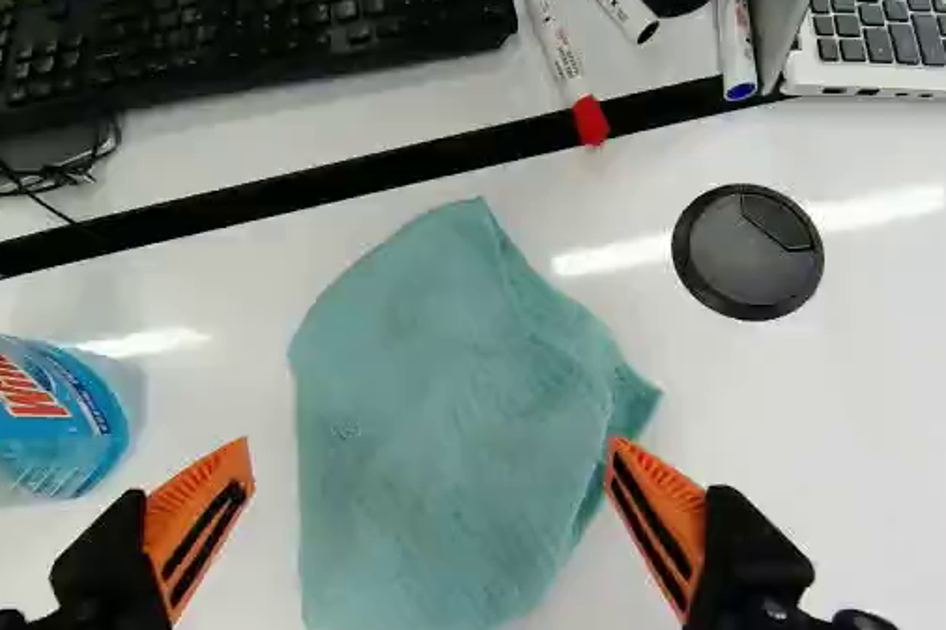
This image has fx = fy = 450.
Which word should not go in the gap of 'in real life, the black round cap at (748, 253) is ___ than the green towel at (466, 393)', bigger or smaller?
bigger
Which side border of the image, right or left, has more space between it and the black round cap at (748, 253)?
left
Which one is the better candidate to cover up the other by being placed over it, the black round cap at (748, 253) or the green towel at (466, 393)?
the green towel
